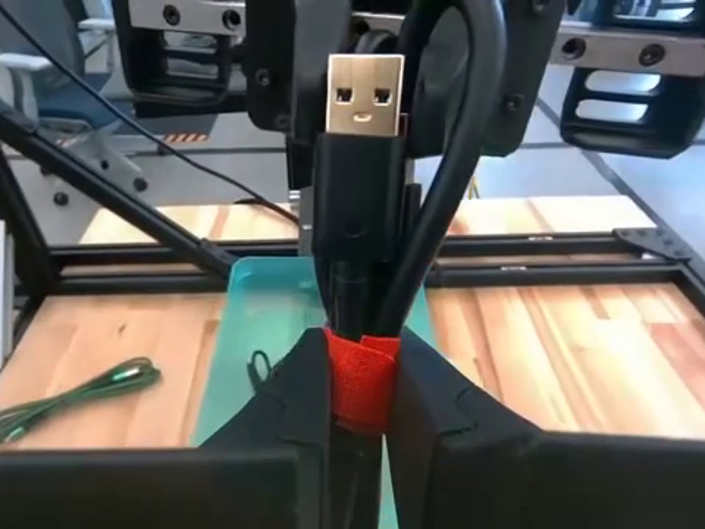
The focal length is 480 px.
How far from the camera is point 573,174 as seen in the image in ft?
8.331

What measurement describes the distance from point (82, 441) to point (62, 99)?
2.209 m

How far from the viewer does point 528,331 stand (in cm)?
50.8

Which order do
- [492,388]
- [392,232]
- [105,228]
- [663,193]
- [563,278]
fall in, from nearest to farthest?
[392,232] → [492,388] → [563,278] → [105,228] → [663,193]

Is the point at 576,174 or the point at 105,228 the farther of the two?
the point at 576,174

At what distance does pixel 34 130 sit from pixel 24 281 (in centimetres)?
18.8

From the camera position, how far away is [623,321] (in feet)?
1.720

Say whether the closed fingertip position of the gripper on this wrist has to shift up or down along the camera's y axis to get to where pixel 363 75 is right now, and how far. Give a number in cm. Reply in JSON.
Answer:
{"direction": "up", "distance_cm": 5.3}

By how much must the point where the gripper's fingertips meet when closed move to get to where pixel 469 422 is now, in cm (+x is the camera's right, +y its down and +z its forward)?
(1.7, 0.2, -4.3)

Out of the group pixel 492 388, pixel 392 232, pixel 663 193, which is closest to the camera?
pixel 392 232

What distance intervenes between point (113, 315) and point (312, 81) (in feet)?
1.625

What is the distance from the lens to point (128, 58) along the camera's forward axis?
153 millimetres

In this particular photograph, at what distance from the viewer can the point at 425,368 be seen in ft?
0.276

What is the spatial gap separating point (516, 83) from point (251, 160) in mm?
2535

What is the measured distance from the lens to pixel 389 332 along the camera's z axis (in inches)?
3.80

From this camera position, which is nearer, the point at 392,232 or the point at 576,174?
the point at 392,232

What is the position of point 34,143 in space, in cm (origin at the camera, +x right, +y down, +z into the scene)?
(-29.1, -11.1, 40.7)

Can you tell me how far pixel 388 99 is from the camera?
8.9 cm

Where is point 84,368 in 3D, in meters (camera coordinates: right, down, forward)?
(-0.266, 0.103, 0.446)

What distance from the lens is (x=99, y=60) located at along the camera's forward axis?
98.77 inches

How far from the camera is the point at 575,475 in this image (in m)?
0.039

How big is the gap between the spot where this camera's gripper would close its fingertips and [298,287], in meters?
0.415

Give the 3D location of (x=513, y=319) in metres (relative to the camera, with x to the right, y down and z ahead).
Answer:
(0.167, 0.058, 0.520)

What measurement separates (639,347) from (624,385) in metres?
0.057

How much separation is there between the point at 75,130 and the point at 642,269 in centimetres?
233.1

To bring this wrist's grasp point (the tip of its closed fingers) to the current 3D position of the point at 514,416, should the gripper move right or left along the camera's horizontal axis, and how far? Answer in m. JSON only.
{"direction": "right", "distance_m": 0.024}

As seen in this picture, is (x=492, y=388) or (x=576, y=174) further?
(x=576, y=174)
